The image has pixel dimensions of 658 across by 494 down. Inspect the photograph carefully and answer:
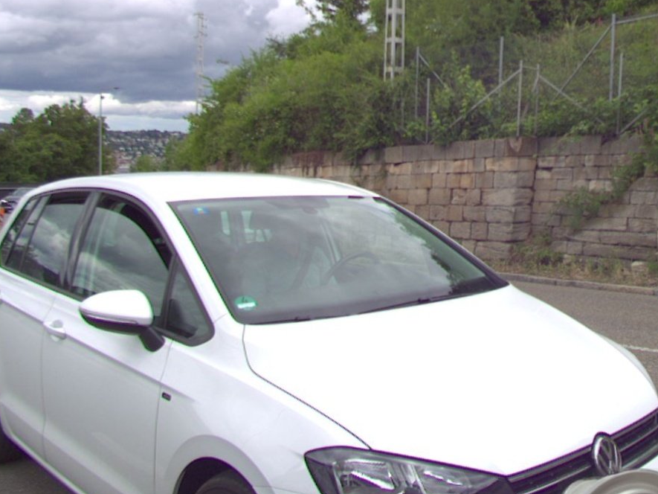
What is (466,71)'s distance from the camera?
46.3 ft

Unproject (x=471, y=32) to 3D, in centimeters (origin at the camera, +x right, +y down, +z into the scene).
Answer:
(326, -475, 1634)

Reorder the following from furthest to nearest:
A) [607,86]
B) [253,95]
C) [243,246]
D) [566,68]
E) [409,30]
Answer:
[253,95] → [409,30] → [566,68] → [607,86] → [243,246]

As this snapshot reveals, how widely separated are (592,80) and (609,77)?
736 mm

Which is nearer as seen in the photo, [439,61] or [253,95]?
[439,61]

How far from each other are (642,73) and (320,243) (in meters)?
10.3

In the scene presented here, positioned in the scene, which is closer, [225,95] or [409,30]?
[409,30]

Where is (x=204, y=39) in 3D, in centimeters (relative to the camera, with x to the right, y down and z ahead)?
(-558, -932, 3488)

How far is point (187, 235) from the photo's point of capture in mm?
4991

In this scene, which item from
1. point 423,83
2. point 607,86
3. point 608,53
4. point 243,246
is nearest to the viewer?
point 243,246

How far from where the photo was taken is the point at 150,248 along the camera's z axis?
195 inches

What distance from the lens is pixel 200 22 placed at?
1368 inches

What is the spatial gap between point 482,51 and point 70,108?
68.8 meters

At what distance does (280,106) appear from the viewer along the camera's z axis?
20194 mm

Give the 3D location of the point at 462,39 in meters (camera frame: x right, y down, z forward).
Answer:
(2.94, -4.46, 15.88)

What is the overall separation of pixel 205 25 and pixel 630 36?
24.3m

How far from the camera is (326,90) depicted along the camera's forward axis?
17.3 meters

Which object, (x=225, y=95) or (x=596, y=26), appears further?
(x=225, y=95)

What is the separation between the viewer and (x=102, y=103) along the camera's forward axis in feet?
248

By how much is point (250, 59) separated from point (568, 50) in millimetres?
14327

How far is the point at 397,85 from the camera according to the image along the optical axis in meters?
15.3

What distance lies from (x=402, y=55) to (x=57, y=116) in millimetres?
65781

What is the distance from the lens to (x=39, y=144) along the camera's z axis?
242 feet
